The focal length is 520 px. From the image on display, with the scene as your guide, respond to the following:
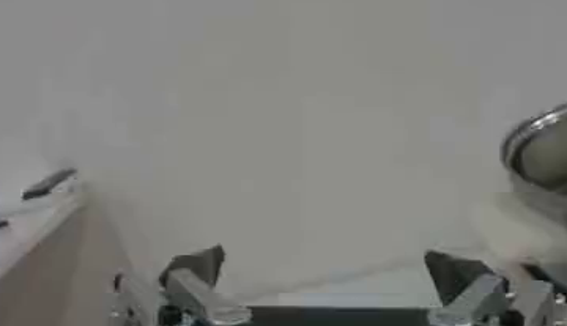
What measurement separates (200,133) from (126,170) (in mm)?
114

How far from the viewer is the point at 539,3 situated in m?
0.592

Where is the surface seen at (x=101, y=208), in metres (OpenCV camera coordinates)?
(-0.246, 0.061, 0.718)

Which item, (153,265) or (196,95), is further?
(153,265)

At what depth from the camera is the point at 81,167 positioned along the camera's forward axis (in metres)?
0.701

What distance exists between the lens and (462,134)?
25.70 inches

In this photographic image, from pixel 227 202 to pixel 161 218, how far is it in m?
0.094

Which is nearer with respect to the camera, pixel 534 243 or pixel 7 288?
pixel 534 243

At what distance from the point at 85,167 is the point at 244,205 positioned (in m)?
0.217

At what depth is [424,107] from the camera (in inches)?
25.42

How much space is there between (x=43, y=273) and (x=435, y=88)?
58.9 cm

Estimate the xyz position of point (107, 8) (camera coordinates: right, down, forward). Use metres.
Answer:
(-0.217, -0.191, 0.637)

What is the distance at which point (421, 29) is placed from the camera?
0.615 m

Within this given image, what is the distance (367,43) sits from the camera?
62.6 centimetres

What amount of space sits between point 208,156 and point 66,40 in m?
0.230

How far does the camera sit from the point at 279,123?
666 mm

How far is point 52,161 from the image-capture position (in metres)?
0.700

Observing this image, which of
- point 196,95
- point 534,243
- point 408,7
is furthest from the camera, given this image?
point 196,95

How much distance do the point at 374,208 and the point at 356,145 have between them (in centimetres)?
9.1

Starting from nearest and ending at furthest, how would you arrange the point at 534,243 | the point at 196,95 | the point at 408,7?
the point at 534,243, the point at 408,7, the point at 196,95

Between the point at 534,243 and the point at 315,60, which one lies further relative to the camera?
the point at 315,60

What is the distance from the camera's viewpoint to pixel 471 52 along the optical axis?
0.618 metres

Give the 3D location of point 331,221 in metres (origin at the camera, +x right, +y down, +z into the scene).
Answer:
(0.065, 0.077, 0.704)
